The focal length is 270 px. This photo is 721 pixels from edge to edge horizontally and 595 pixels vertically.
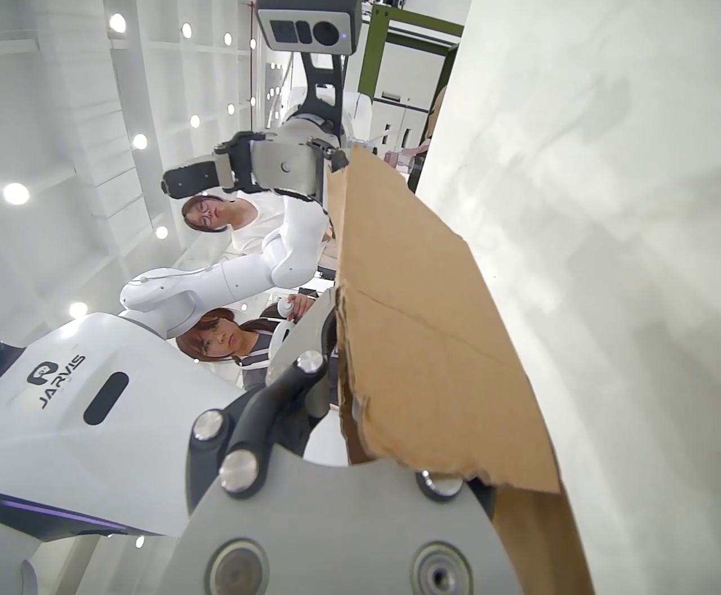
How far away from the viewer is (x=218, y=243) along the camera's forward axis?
633.0cm

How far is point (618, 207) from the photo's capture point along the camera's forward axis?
6.53 inches

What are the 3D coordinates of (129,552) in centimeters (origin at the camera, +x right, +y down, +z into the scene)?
(-279.4, 333.7, 293.6)

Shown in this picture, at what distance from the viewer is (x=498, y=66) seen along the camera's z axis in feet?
1.086

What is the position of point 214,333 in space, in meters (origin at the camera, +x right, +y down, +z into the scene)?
(-0.477, 0.161, 0.913)

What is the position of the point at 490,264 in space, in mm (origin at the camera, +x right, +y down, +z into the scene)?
(164, -27, 311)

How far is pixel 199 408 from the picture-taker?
0.380 meters

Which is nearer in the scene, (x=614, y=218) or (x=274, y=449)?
(x=274, y=449)

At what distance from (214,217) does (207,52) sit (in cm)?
594.4

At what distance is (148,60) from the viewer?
3736 millimetres

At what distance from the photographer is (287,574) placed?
44 mm

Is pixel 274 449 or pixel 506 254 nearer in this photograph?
pixel 274 449

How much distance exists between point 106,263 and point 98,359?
5232 millimetres

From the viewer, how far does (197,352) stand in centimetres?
88.2

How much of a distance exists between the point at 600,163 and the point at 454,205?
24.9cm

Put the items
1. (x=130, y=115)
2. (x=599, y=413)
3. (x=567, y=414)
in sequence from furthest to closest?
(x=130, y=115) > (x=567, y=414) > (x=599, y=413)

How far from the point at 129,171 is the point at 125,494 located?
5.491m

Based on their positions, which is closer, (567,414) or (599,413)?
(599,413)

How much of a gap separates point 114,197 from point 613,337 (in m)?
5.623

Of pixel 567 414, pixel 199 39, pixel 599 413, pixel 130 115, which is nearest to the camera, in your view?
pixel 599 413

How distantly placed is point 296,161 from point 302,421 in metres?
0.195

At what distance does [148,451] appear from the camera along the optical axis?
320mm

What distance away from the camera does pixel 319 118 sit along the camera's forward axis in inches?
9.82
